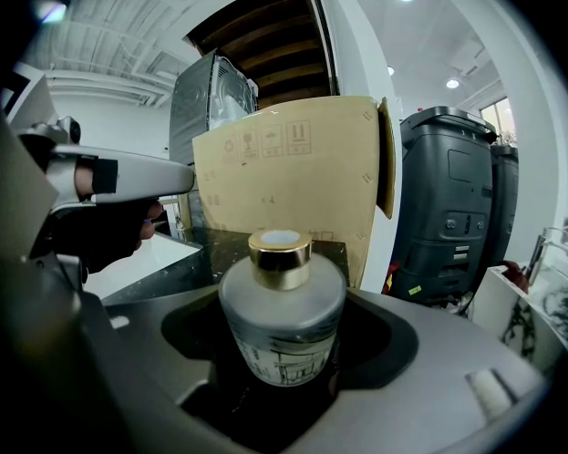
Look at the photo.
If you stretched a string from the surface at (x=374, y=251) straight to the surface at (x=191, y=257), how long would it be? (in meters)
0.545 m.
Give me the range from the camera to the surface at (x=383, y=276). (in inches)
17.8 in.
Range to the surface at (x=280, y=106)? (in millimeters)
231 mm.
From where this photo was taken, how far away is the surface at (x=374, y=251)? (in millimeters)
436 mm.
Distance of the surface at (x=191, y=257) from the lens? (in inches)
10.3 in.
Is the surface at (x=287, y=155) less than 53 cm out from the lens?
Yes.
